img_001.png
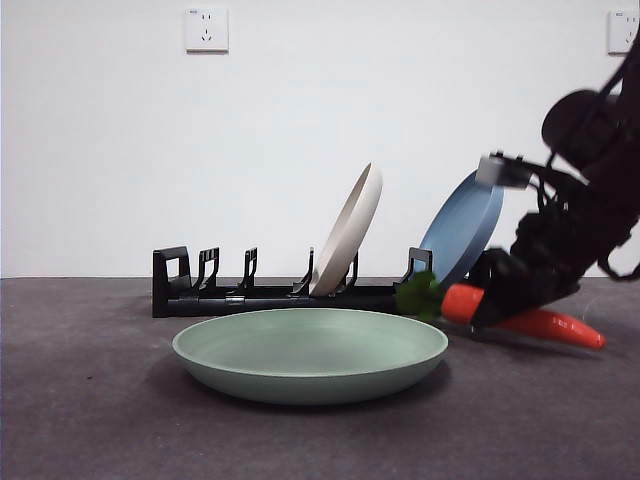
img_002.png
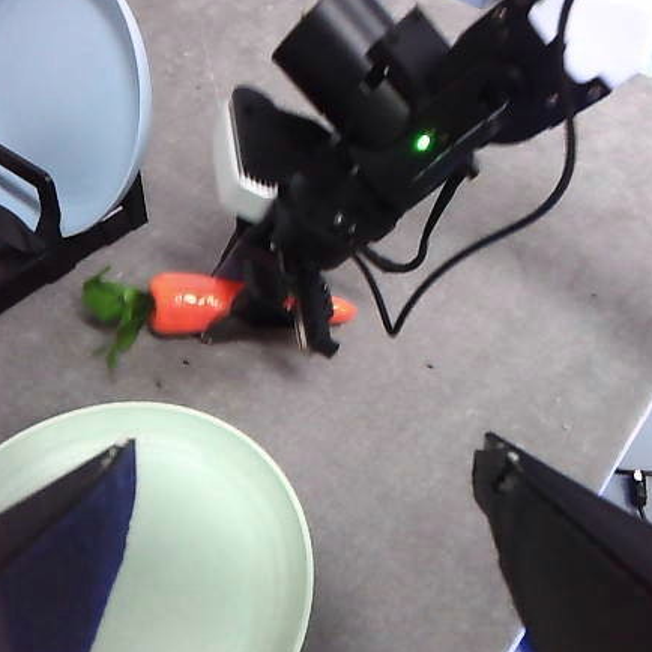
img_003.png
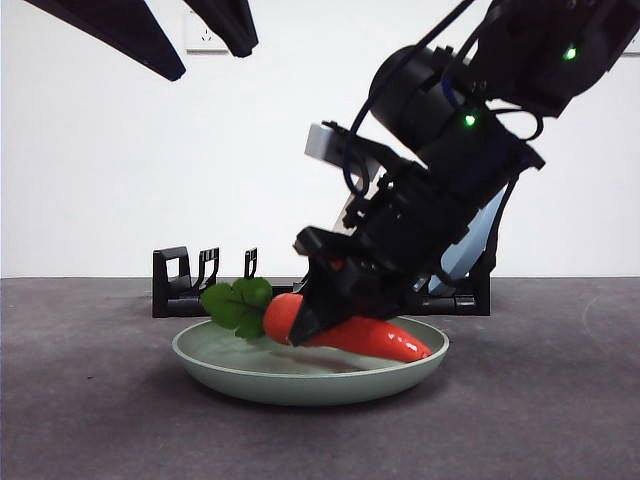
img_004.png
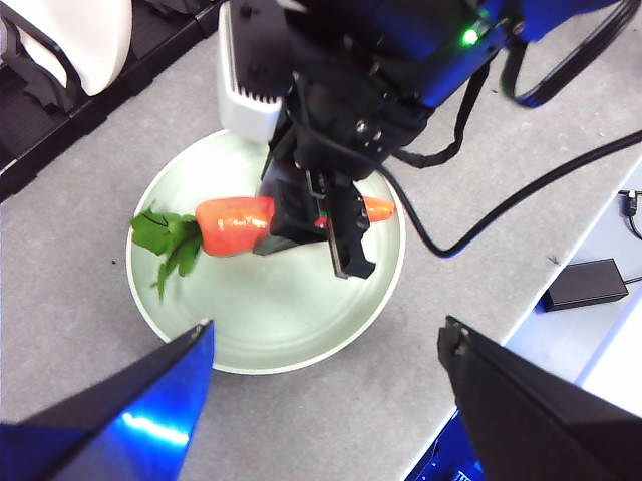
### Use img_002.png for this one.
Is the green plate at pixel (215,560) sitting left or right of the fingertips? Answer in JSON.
{"answer": "left"}

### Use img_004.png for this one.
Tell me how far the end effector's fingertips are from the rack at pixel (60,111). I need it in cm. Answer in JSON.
{"answer_cm": 38.0}

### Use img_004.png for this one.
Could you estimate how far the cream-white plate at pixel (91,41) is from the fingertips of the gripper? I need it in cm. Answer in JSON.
{"answer_cm": 37.0}

